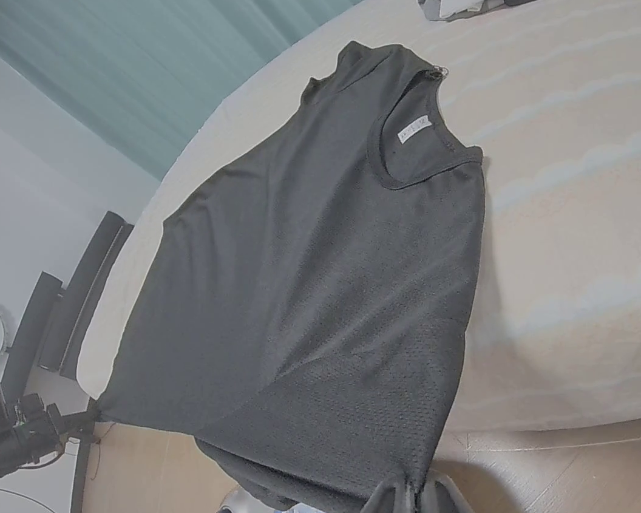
Checking the spot at pixel (209, 93) against the spot at pixel (556, 417), the farther from the camera turns out to be the spot at pixel (209, 93).
Looking through the camera, the spot at pixel (163, 291) is about 44.9 cm away.
The camera depth at the spot at pixel (554, 120) is 16.9 cm.
The spot at pixel (563, 215) is at a depth of 13.2 cm.
Subtracting the depth of the spot at pixel (290, 355) from that of the spot at pixel (258, 356) gives 3.3 cm.
